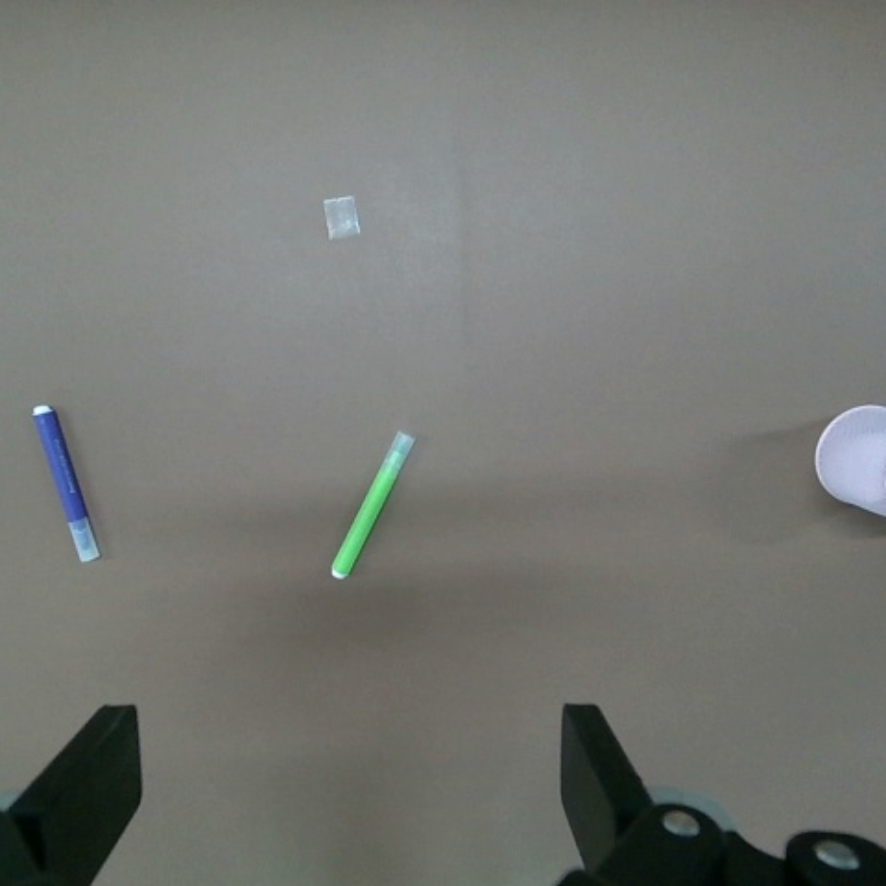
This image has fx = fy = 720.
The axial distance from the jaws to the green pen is 41.8 centimeters.
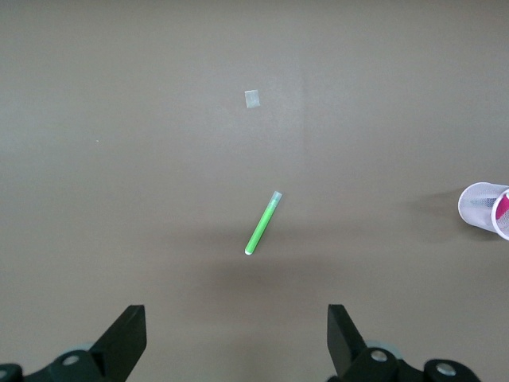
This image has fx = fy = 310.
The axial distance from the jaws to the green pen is 41.2 centimeters.
